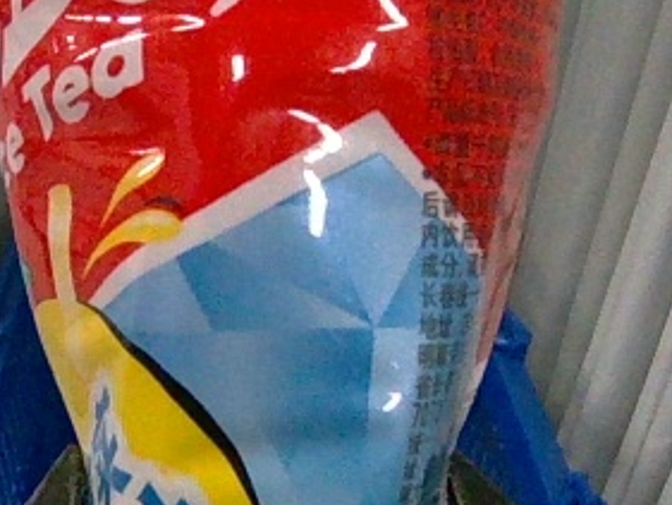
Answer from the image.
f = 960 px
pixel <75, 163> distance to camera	7.5 centimetres
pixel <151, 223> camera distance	7.0 centimetres
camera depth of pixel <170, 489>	7.0 centimetres
